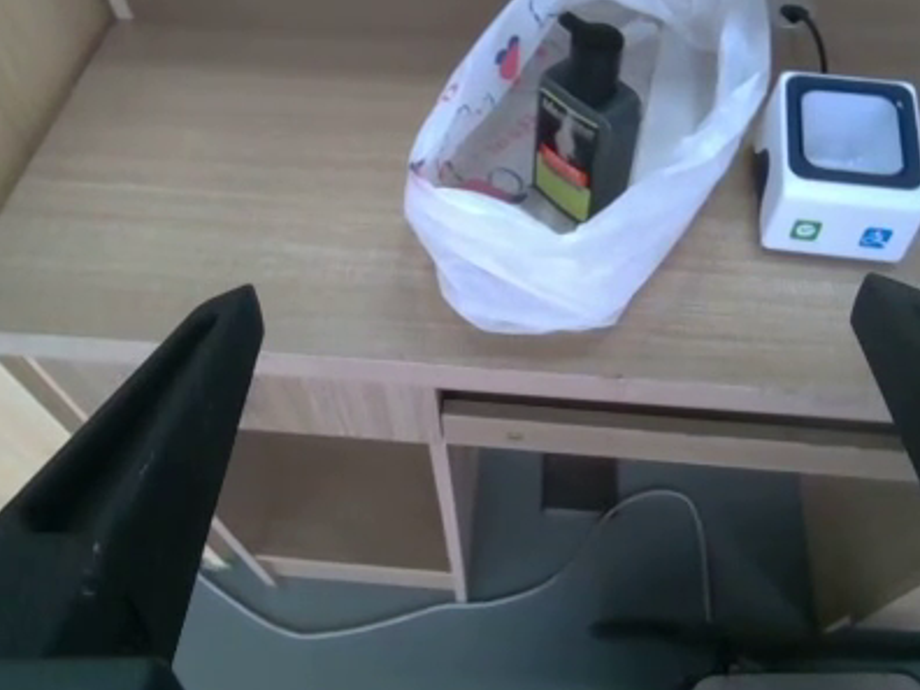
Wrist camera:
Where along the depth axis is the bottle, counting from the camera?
About 45.3 centimeters

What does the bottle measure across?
About 6.2 centimeters

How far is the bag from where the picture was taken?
About 42.6 centimeters

